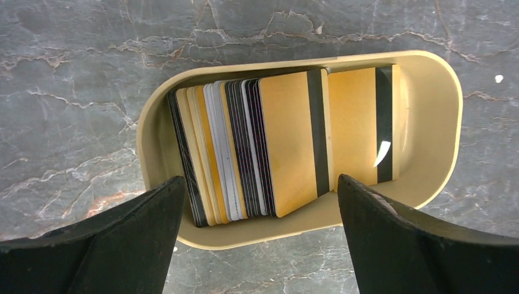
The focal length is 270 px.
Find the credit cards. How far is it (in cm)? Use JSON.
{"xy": [245, 147], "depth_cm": 15.7}
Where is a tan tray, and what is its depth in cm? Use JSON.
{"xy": [450, 122], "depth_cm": 16.7}
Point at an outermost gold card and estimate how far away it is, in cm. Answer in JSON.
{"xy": [291, 144], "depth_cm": 16.1}
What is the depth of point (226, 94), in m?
0.148
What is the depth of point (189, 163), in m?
0.159
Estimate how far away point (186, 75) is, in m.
0.127
